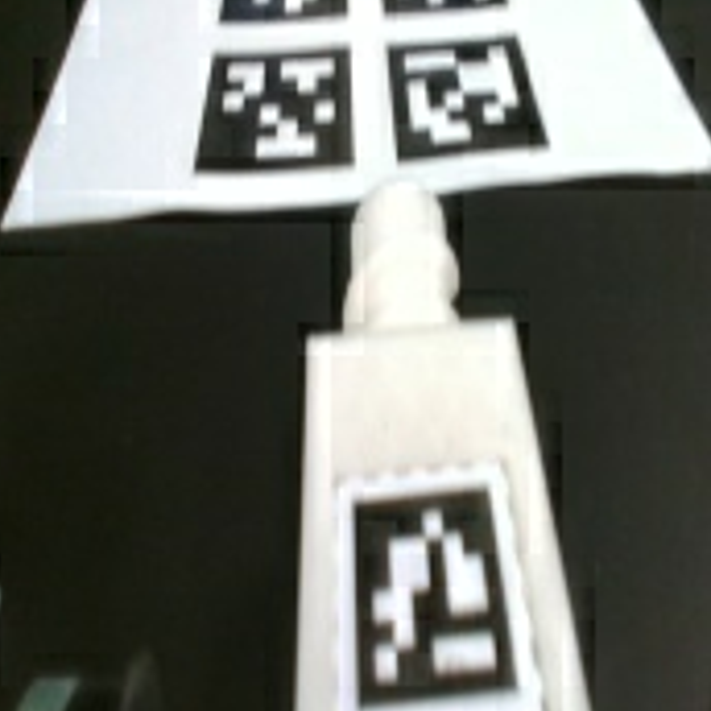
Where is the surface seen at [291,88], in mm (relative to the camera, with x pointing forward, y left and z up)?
(225, 22, 51)

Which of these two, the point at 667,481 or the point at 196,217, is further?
the point at 196,217

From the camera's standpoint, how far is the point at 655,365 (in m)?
0.153

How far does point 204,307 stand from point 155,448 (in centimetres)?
3.0

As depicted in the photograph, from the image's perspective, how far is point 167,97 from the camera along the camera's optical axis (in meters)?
0.225

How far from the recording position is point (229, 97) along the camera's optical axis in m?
0.223

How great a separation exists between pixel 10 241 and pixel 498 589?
0.159 metres

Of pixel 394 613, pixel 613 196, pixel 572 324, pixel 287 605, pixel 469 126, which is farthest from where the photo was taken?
pixel 469 126

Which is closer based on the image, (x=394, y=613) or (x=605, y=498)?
(x=394, y=613)

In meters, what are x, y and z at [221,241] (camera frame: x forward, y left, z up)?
(0.186, 0.037, 0.018)

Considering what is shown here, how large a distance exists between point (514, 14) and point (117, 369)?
0.161 meters

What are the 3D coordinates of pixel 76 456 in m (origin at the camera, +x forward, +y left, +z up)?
(0.150, 0.062, -0.013)

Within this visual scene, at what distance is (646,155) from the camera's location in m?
0.196

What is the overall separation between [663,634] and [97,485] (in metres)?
0.117

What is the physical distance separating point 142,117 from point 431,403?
15.1 centimetres

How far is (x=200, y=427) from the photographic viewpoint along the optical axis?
0.499 feet

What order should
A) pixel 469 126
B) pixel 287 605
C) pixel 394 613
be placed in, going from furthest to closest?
pixel 469 126 → pixel 287 605 → pixel 394 613

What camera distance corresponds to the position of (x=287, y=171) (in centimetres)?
20.0

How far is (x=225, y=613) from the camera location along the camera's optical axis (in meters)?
0.128

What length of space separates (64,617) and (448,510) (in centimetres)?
8.1

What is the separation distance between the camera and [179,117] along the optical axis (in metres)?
0.218

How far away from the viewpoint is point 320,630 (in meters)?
0.083

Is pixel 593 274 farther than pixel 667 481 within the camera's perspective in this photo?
Yes
